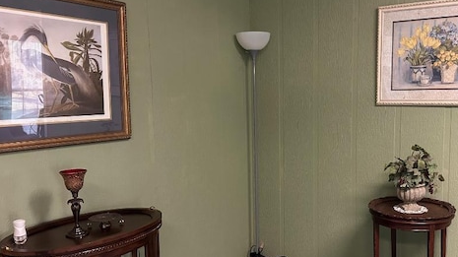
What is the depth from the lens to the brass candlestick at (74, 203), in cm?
199.7
